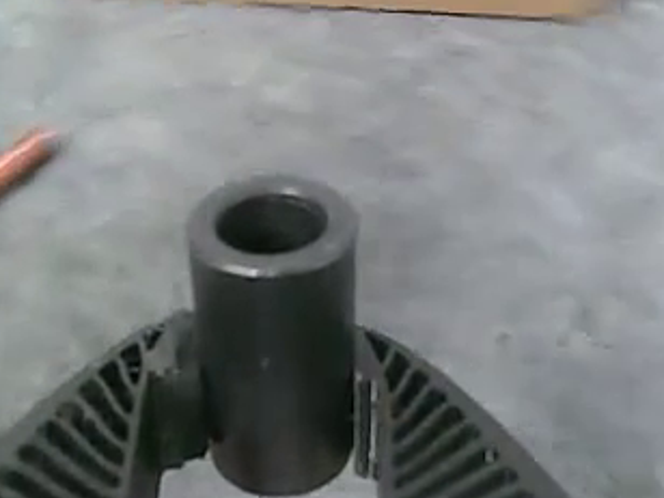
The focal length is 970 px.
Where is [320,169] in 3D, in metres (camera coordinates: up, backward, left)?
(0.024, -0.286, 0.004)

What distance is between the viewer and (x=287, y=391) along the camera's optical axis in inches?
4.64

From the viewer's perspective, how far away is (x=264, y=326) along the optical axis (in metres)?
0.11

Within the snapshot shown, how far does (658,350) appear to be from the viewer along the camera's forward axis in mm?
255

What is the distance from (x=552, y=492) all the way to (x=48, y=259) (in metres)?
0.20

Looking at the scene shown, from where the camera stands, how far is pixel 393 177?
28.4 cm

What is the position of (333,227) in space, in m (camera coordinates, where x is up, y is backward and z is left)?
(0.003, -0.114, 0.000)

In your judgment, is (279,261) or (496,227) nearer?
(279,261)

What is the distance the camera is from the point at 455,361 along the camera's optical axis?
0.26 meters

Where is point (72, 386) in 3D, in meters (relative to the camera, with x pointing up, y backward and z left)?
(-0.016, -0.113, 0.030)

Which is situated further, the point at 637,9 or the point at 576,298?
the point at 637,9

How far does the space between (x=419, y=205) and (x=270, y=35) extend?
0.264 feet

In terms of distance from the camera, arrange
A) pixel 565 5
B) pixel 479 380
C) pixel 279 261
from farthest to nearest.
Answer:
pixel 565 5 > pixel 479 380 > pixel 279 261

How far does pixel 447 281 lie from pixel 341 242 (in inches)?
6.21

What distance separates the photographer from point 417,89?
0.30m

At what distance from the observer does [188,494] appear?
24.1 cm

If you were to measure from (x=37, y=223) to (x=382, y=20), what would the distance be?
127 mm

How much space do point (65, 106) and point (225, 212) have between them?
0.654ft

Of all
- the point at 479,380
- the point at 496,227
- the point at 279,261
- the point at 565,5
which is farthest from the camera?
the point at 565,5

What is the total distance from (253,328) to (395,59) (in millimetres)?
209

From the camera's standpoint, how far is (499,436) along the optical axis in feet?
0.35

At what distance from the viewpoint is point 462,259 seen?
0.27 metres

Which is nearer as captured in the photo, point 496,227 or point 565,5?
point 496,227
